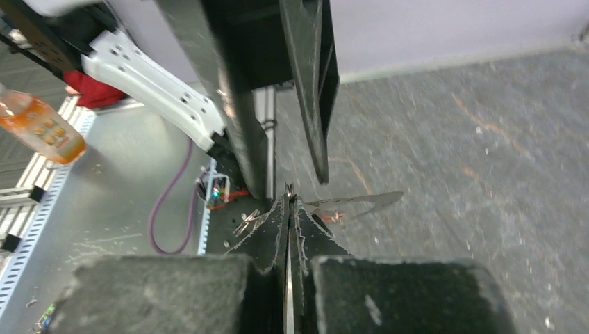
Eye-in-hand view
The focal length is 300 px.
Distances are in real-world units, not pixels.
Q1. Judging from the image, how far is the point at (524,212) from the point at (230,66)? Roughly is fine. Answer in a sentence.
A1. The distance from the point at (524,212) to the point at (230,66) is 50 cm.

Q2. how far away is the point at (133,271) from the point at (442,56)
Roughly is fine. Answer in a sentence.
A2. Between the point at (442,56) and the point at (133,271), the distance is 83 cm.

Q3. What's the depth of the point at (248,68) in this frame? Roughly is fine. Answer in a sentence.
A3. The distance between the camera and the point at (248,68) comes out to 18 cm.

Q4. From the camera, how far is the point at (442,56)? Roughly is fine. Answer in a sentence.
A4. The z-distance from the camera to the point at (442,56) is 72 cm.

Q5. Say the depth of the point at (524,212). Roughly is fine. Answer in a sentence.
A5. In camera coordinates, the point at (524,212) has a depth of 45 cm.

